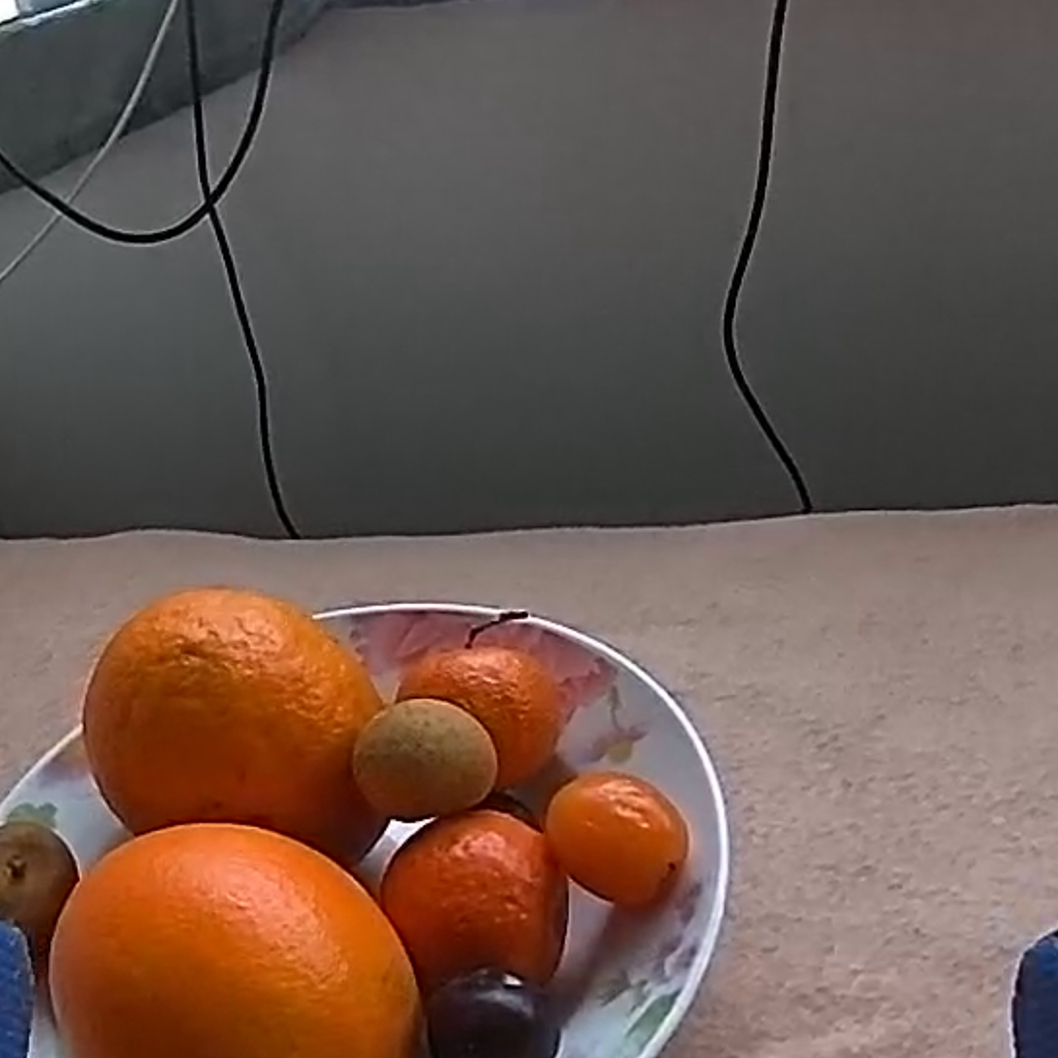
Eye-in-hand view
Which is it in the photo: is the small brown fruit @ (426, 765) up or down from the white floral-rimmed plate @ (629, 967)?
Up.
Is the small brown fruit @ (426, 765) wider than 7 cm across? (yes/no)
No.
Pick the white floral-rimmed plate @ (629, 967) as your reference: is the small brown fruit @ (426, 765) to the left or to the right in the frame?
Left.
Imagine sliding the white floral-rimmed plate @ (629, 967) to where the dark purple round fruit @ (490, 1020) is: how far left/right, up/down and forward/back does it go, by the camera's axes?
2.6 cm left; 0.2 cm down; 2.3 cm back.
